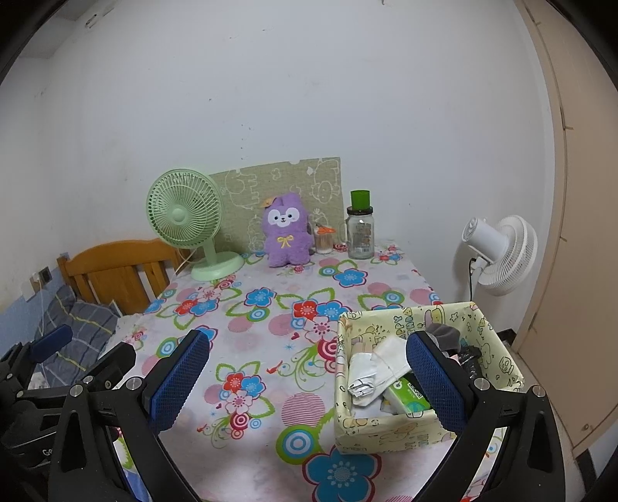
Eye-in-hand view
camera range to the purple plush toy at x=287, y=231 = 65.0 cm
estimated depth of the desk at x=270, y=347 = 38.4 cm
the green fan at x=184, y=216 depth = 51.5 cm
estimated 3D distance, the desk at x=270, y=347 to the green patterned board at x=270, y=181 = 51.6 cm
the green patterned board at x=270, y=181 observed depth = 70.5 cm
point x=311, y=299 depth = 50.6 cm
